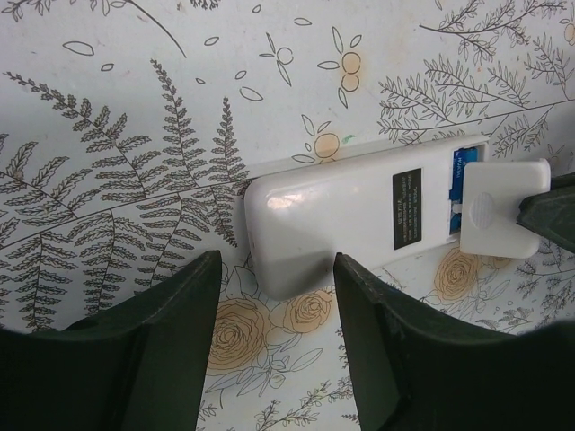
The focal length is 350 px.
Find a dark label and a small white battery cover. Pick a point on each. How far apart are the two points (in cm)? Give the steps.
Dark label: at (406, 181), depth ≈ 15.9 cm
Small white battery cover: at (496, 188), depth ≈ 16.3 cm
Difference across the image ≈ 4.4 cm
Depth difference = 16.3 - 15.9 = 0.4 cm
Distance = sqrt(difference across the image^2 + depth difference^2) = sqrt(4.4^2 + 0.4^2) = 4.4 cm
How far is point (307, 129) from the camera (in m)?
0.152
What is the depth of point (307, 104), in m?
0.149
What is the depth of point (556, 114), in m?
0.216
